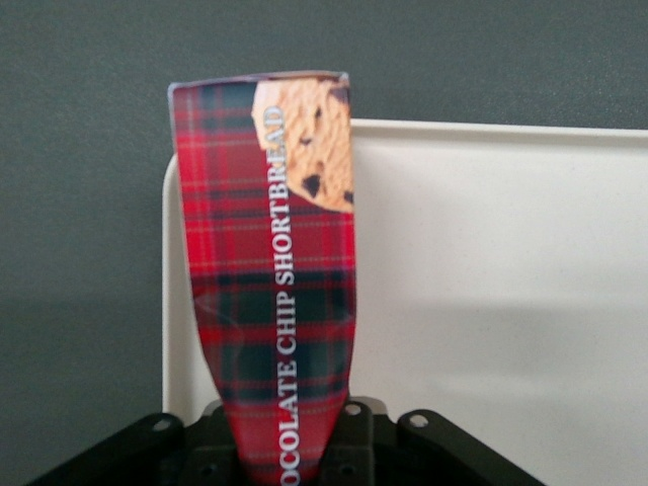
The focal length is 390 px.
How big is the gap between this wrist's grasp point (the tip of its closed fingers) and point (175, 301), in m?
0.069

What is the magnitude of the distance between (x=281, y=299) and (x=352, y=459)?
0.131 ft

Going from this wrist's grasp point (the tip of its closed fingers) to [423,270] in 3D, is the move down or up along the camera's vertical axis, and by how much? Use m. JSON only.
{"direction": "up", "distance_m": 0.042}

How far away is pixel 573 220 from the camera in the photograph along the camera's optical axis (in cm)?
18.8

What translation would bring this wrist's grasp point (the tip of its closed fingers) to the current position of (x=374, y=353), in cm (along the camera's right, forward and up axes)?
(3.5, 2.4, 0.2)

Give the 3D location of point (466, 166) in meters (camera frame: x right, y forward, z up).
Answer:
(0.066, 0.185, 0.039)

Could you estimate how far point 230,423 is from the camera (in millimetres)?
86

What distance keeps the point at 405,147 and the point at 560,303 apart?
0.107 metres

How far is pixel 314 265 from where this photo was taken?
8.1 cm

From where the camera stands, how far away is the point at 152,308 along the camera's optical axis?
0.609 feet

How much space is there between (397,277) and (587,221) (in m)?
0.096

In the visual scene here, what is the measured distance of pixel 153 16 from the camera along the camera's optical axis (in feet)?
0.582

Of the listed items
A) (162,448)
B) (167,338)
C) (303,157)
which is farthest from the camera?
(167,338)

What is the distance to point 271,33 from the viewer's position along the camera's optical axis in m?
0.179

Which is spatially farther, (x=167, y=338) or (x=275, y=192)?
(x=167, y=338)

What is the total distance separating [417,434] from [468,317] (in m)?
0.098

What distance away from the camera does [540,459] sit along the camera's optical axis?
19.3cm

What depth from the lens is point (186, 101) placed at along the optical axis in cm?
7.8

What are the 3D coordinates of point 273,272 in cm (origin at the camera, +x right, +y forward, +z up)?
(-1.1, 8.1, -0.5)

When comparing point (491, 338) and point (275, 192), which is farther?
point (491, 338)

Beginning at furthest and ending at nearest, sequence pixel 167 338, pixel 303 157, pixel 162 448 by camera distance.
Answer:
pixel 167 338, pixel 162 448, pixel 303 157

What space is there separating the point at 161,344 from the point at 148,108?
0.111 metres

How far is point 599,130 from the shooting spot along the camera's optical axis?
0.581 ft

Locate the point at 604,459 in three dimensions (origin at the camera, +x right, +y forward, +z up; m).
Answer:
(0.138, 0.194, -0.104)

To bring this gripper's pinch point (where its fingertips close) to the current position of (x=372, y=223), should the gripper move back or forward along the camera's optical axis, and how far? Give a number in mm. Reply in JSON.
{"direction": "forward", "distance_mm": 22}

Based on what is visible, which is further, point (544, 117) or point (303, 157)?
point (544, 117)
